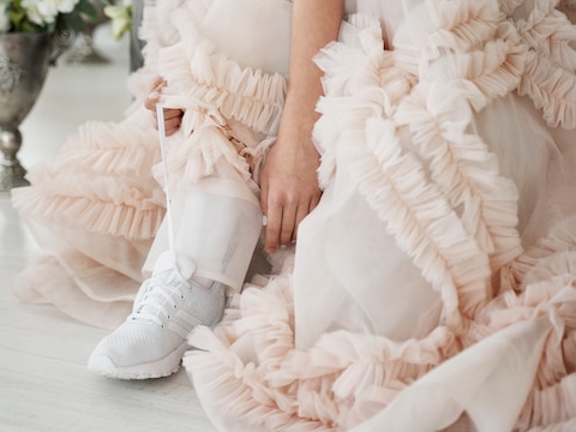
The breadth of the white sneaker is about 0.3 ft.
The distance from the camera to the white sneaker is 6.0 ft.
